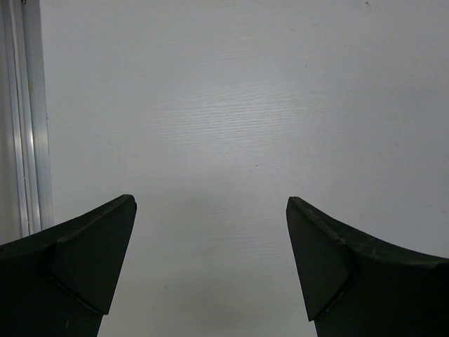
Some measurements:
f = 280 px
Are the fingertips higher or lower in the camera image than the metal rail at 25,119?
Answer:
In the camera image, the fingertips appear lower than the metal rail at 25,119.
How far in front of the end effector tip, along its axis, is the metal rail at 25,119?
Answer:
That'd be 236 millimeters.
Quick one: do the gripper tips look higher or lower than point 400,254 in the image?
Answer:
The gripper tips are higher in the image.
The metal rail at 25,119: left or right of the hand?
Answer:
Left, no doubt.
